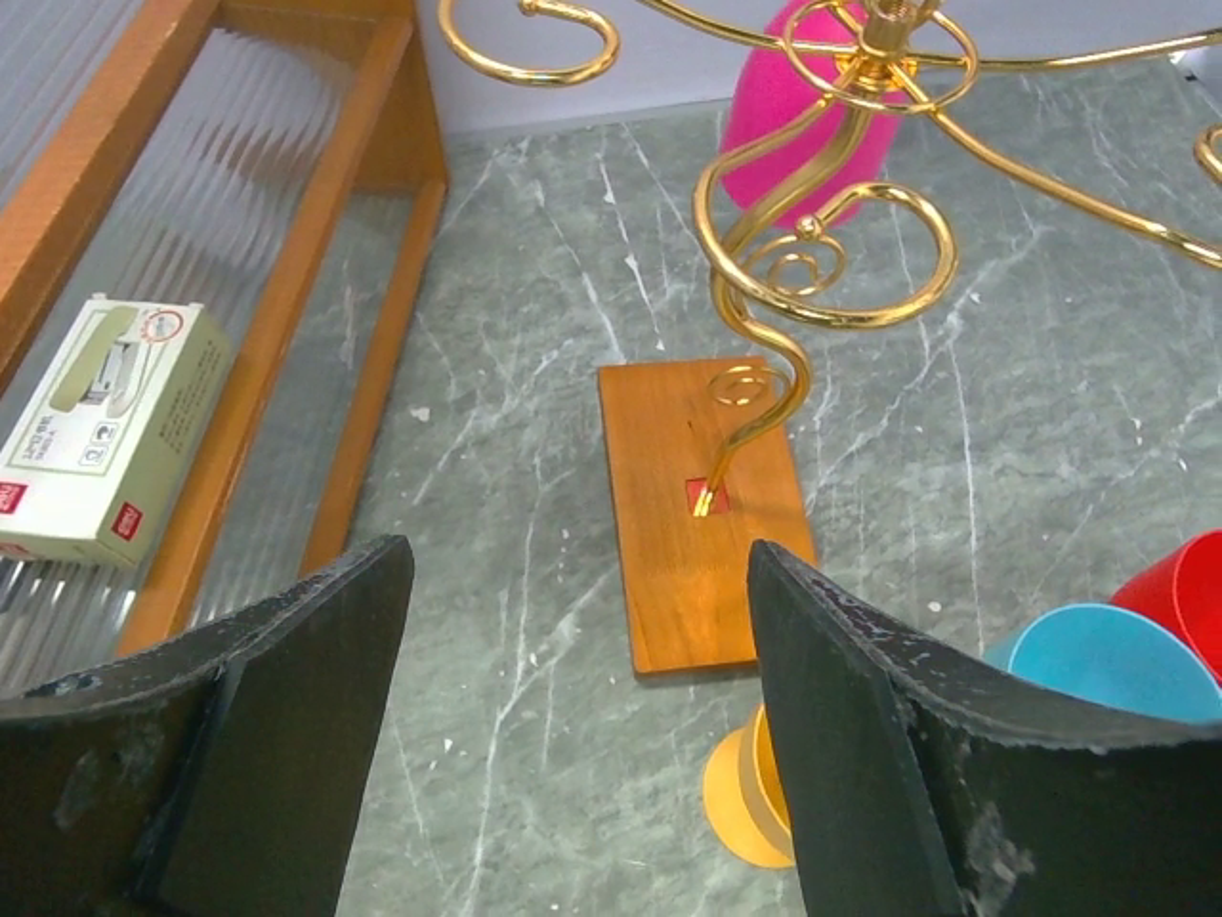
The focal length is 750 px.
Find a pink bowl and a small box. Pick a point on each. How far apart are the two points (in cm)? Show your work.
Pink bowl: at (766, 100), depth ≈ 34.3 cm
Small box: at (105, 432), depth ≈ 29.4 cm
Difference across the image ≈ 31.4 cm
Depth difference = 34.3 − 29.4 = 4.9 cm
Total distance = √(difference across the image² + depth difference²) = √(31.4² + 4.9²) = 31.8 cm
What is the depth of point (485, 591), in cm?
46.6
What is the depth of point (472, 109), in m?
0.668
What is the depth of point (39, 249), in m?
0.205
